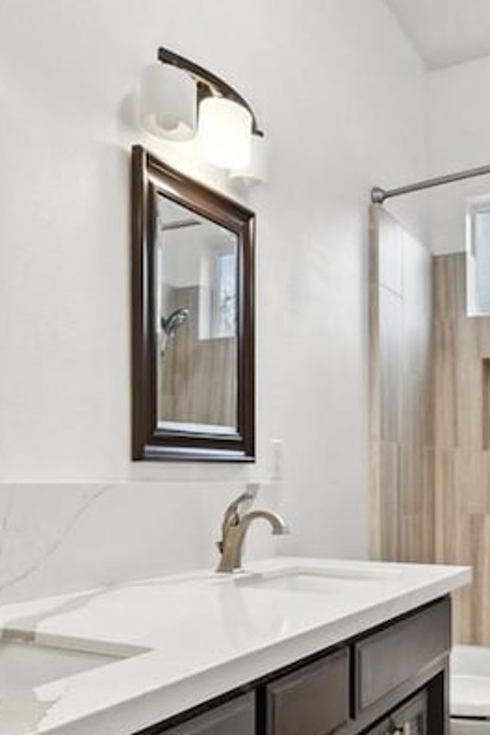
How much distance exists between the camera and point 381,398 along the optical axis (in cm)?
307

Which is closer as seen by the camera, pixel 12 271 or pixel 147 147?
pixel 12 271

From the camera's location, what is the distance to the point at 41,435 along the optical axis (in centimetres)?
151

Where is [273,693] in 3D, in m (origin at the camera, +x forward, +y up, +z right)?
(1.09, -0.45, 0.04)

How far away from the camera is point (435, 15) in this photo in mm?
3587

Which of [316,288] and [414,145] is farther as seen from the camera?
[414,145]

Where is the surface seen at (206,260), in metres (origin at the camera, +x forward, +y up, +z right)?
(2.07, 0.24, -0.10)

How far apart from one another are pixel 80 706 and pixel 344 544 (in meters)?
2.03

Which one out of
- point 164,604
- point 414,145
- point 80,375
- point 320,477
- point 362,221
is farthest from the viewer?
point 414,145

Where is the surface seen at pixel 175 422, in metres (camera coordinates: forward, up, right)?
(1.88, -0.13, -0.16)

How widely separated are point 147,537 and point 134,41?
3.44 ft

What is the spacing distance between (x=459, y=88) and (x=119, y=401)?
277 cm

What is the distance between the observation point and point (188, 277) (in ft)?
6.56

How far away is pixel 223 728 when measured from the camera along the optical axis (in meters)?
0.97

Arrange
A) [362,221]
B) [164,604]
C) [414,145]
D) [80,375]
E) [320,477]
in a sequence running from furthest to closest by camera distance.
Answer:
1. [414,145]
2. [362,221]
3. [320,477]
4. [80,375]
5. [164,604]

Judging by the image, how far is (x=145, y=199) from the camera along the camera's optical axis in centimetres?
184

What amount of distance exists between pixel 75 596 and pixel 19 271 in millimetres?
582

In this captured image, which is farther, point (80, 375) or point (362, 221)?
point (362, 221)

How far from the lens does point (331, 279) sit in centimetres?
281

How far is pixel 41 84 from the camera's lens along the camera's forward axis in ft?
5.32

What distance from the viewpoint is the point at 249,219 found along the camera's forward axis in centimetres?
227

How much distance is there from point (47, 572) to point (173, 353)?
641mm

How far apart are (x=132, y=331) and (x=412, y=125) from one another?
92.4 inches
